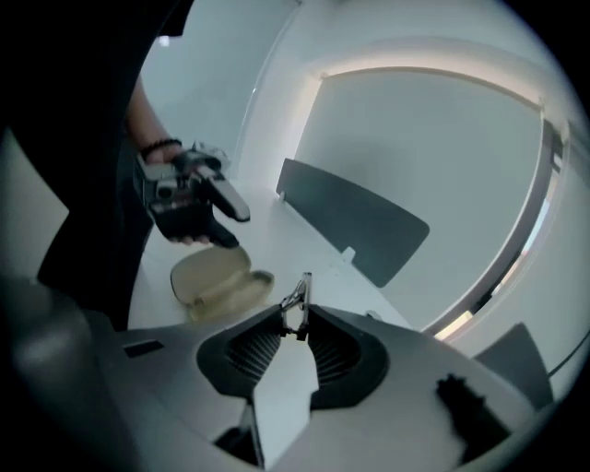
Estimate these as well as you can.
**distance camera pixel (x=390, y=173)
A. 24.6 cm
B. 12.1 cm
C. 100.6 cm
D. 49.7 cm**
D

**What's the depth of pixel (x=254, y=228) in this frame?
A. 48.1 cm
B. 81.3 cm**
A

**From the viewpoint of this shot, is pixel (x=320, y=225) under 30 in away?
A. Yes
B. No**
A

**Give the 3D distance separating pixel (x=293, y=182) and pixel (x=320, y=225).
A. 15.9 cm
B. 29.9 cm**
B

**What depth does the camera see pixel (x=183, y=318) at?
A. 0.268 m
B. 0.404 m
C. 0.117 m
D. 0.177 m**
D

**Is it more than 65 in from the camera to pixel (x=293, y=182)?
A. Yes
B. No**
B

